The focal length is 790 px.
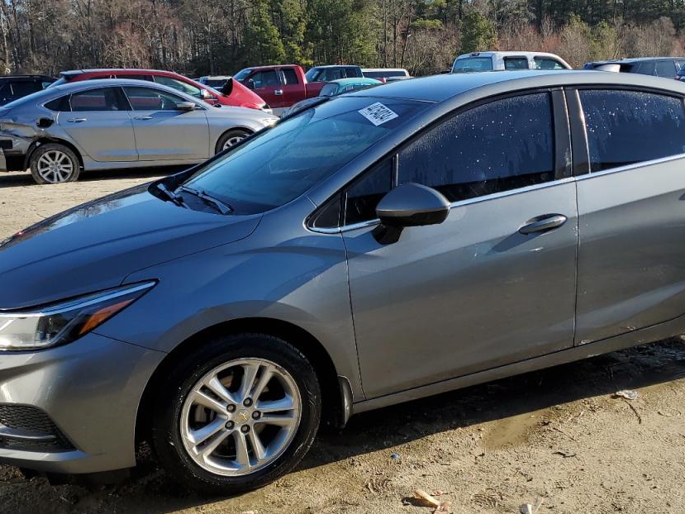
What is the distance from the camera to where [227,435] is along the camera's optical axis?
10.8 ft

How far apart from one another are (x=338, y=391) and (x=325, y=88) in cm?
2069

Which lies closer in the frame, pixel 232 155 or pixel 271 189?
pixel 271 189

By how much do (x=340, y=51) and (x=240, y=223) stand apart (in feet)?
232

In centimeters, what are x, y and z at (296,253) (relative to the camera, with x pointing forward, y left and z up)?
(332, 19, 2)

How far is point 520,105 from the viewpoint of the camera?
3907 millimetres

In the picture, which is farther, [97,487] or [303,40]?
[303,40]

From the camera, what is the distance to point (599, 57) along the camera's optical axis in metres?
53.2

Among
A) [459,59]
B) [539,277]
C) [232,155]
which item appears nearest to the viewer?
[539,277]

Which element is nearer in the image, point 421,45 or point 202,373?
point 202,373

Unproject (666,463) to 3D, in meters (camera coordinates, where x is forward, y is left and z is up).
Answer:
(3.52, -1.46, -0.93)

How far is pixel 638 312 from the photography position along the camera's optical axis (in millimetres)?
4058

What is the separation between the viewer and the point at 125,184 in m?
12.5

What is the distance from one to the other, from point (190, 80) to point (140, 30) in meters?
67.8

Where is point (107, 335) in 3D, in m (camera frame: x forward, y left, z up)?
(3.03, 0.89, -0.30)

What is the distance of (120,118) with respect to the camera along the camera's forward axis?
511 inches

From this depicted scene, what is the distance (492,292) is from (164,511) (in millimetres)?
1715

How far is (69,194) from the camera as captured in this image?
11.6 metres

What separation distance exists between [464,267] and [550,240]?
487 mm

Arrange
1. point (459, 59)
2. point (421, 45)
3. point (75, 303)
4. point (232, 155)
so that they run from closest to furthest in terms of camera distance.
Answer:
point (75, 303) → point (232, 155) → point (459, 59) → point (421, 45)

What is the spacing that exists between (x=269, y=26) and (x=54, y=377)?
72198mm

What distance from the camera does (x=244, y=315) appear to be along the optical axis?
3.18m

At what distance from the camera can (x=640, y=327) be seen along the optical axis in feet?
13.5
